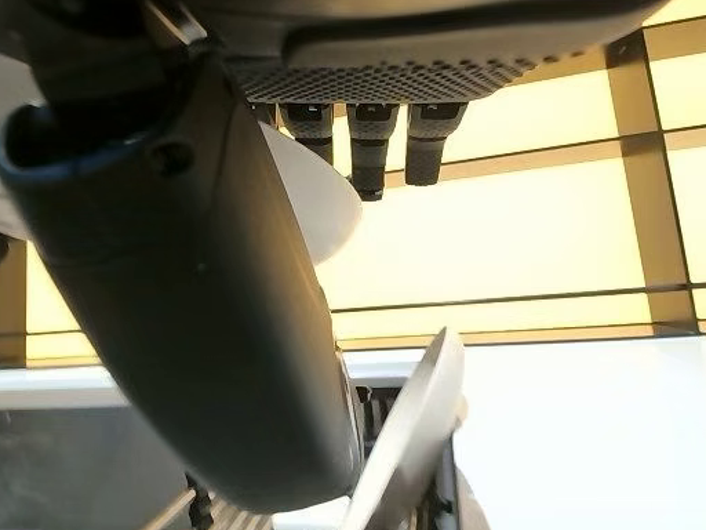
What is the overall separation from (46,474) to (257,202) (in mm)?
754

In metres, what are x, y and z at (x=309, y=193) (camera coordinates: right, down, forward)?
(-0.015, -0.024, 0.138)

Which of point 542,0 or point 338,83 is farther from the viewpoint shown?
point 338,83

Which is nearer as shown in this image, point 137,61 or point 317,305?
point 137,61

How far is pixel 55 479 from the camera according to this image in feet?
1.93

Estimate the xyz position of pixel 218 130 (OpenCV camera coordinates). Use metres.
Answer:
(-0.017, -0.016, 0.050)

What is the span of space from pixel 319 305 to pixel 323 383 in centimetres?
1.4

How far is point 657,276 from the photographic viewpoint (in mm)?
652

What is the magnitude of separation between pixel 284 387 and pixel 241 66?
0.05 m

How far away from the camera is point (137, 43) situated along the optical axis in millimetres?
41

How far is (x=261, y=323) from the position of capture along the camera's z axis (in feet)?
0.21

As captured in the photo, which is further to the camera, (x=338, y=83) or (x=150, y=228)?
(x=338, y=83)

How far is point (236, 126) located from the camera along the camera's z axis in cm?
5.3

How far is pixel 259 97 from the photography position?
0.08 meters

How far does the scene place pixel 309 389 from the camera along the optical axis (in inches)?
2.87

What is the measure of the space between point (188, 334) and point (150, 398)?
15 millimetres

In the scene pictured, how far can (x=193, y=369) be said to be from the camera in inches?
2.51

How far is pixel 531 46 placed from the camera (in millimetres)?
60

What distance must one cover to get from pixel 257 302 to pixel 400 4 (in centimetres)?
4.3

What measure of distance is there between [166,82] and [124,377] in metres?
0.04

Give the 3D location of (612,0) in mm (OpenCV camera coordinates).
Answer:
(31, -32, 51)
